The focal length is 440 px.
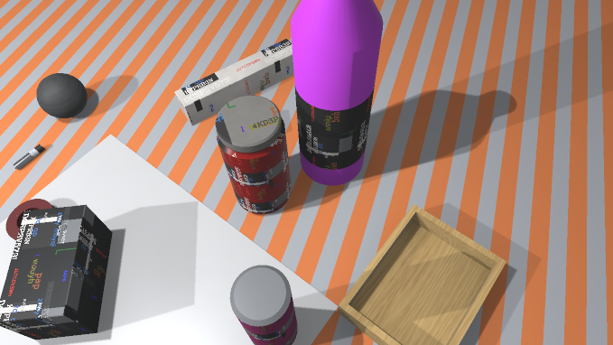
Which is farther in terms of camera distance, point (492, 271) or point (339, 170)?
point (339, 170)

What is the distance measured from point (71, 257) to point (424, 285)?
15.30 inches

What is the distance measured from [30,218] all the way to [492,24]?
29.28 inches

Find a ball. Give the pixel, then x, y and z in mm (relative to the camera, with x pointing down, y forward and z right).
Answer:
(61, 96), at (-109, 615, -347)

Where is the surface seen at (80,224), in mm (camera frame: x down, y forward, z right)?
(57, 480, -248)

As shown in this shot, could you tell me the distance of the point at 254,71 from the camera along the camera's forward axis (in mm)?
642

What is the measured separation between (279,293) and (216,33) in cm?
53.1

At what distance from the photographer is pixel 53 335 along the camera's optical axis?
48.4 cm

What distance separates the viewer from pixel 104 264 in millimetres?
527

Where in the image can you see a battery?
(28, 157)

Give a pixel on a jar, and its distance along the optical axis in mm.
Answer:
(255, 153), 452 mm

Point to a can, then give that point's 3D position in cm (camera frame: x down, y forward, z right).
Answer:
[265, 308], at (11.4, 37.0, -3.4)

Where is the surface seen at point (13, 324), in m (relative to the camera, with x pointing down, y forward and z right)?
(0.151, 0.437, -0.291)

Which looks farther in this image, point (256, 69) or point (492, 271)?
point (256, 69)

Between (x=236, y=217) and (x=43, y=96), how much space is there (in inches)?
12.96

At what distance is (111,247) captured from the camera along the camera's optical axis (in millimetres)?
548

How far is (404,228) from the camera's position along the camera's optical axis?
521mm

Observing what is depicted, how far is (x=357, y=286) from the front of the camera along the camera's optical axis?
48.5 centimetres

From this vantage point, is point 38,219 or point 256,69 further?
point 256,69

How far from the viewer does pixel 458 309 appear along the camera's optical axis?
49.5cm

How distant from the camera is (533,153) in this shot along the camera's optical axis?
60.5 cm
